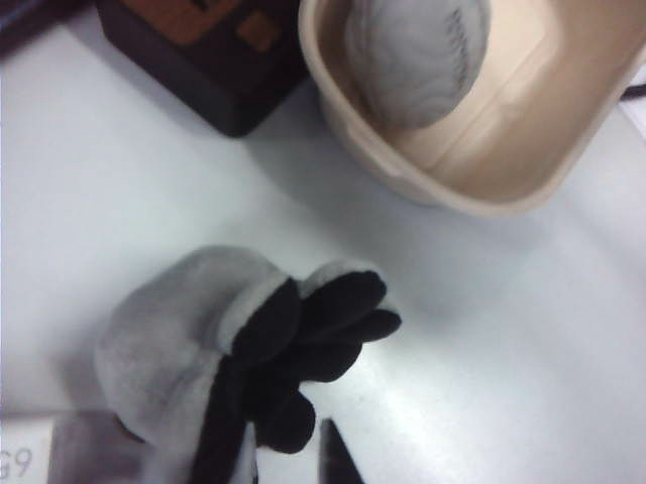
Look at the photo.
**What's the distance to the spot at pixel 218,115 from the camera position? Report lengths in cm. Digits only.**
17.3

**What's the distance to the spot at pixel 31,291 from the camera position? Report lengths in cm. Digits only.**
15.1

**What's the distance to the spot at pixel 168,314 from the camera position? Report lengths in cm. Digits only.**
11.2

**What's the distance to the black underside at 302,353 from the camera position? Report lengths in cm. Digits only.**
13.2

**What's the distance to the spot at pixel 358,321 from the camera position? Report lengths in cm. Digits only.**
13.4

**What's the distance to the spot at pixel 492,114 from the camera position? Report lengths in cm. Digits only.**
22.5

